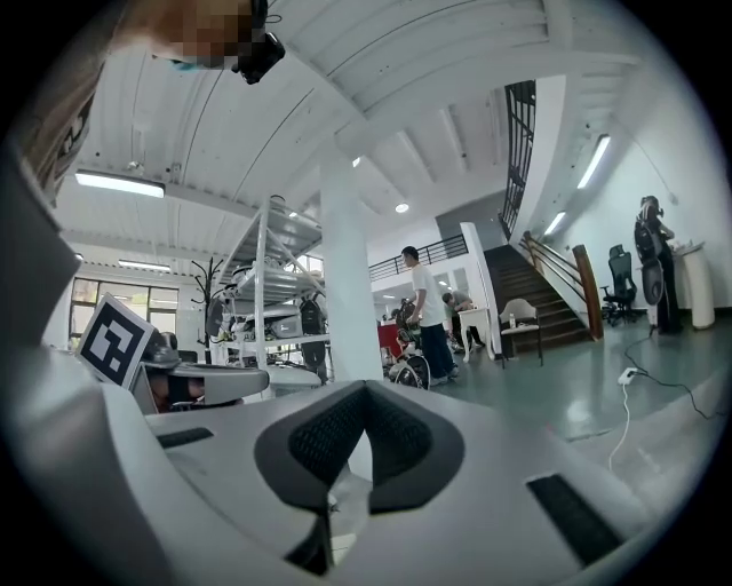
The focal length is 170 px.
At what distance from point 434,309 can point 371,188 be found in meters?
4.593

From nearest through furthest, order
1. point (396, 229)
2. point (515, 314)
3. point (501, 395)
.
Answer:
point (501, 395)
point (515, 314)
point (396, 229)

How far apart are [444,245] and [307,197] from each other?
15.790 feet

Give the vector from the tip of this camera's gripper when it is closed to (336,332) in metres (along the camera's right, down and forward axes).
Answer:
(-0.156, 0.182, 0.883)

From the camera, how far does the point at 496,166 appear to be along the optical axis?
402.4 cm

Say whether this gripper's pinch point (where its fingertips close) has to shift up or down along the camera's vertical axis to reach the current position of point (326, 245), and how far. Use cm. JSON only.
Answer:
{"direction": "up", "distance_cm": 36.4}

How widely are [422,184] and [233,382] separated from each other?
6.432 m

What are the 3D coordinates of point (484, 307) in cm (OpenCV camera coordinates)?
(171.5, 21.2, 218.3)

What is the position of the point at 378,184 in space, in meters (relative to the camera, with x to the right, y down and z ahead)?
(0.396, -3.205, 4.643)

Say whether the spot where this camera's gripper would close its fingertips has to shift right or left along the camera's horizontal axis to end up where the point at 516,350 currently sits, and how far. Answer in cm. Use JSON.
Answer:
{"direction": "right", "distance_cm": 185.1}

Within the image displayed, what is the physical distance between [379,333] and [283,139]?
8.061 ft

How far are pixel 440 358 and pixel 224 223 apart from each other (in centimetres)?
335.4

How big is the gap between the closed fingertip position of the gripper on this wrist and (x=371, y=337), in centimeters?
96.5

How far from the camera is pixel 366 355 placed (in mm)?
991

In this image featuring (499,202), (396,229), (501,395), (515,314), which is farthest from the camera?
(396,229)

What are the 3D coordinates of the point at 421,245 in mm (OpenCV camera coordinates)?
(1972, -1634, 5722)

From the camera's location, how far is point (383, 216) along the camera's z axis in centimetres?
639.0

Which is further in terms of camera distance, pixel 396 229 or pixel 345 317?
pixel 396 229

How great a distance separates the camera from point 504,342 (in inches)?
65.71

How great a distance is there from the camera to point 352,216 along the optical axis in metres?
1.134

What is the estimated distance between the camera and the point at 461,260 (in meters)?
4.837

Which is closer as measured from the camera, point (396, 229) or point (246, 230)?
point (246, 230)

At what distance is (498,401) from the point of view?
936 mm

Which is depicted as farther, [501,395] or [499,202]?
[499,202]

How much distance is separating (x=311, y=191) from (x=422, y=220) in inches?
200.51

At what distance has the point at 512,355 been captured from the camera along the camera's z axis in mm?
1629

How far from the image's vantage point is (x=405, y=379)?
1.071 metres
